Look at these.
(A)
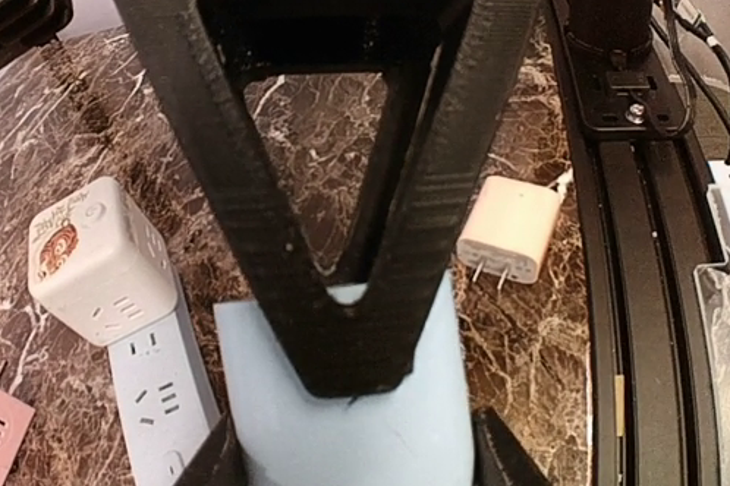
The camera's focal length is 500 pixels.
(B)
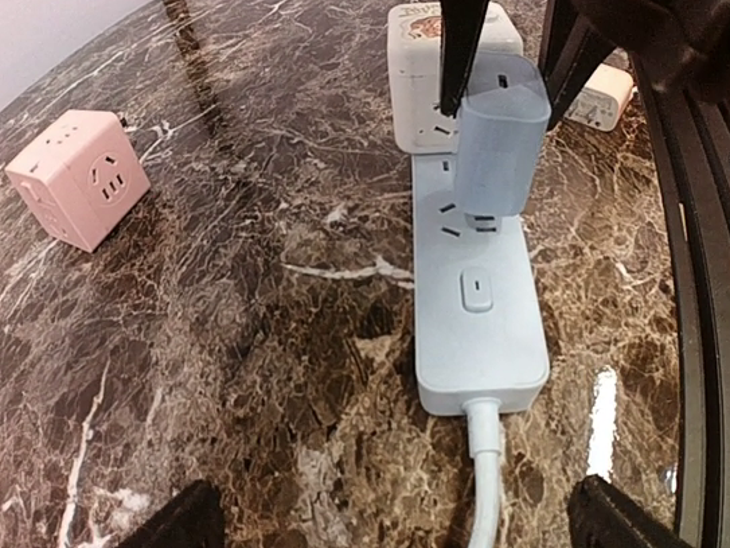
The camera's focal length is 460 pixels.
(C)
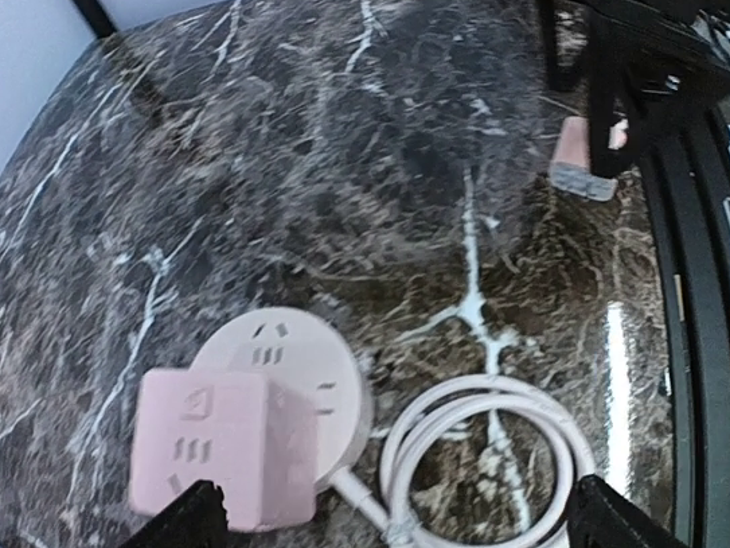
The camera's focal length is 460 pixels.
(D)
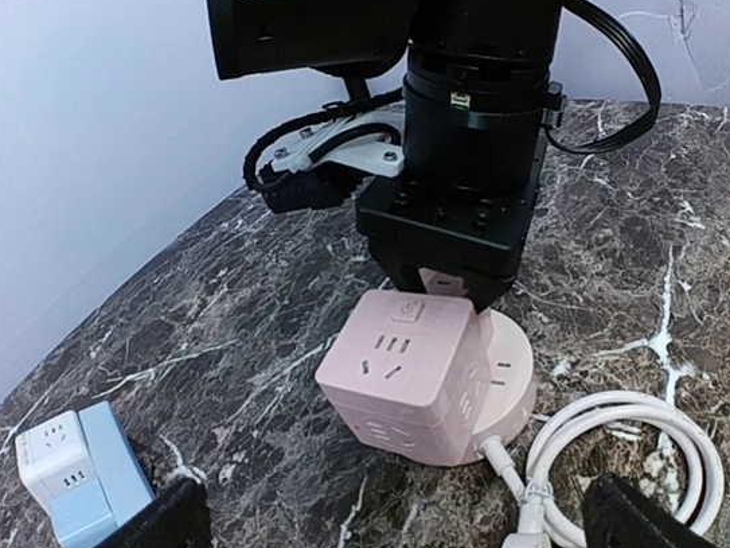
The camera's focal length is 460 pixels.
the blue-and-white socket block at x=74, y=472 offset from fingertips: 218 millimeters left / 138 millimeters down / 98 millimeters forward
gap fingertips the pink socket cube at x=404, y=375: 94 millimeters
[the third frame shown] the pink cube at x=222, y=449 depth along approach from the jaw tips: 46 millimeters
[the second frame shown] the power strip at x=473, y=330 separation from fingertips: 71 millimeters
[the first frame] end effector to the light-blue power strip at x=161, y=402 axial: 79 millimeters
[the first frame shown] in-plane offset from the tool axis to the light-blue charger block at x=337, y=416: 5 millimeters left / 20 millimeters up
